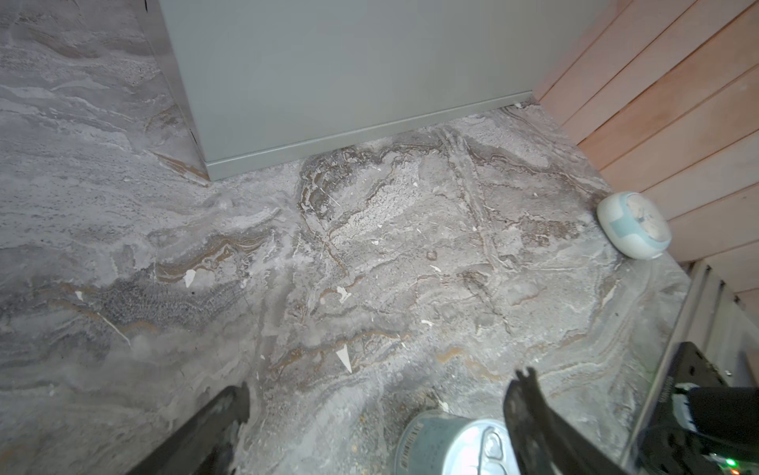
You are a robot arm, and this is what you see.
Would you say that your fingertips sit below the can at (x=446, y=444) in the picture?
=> no
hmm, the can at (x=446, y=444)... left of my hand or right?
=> right
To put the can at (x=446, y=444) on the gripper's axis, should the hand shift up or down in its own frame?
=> down
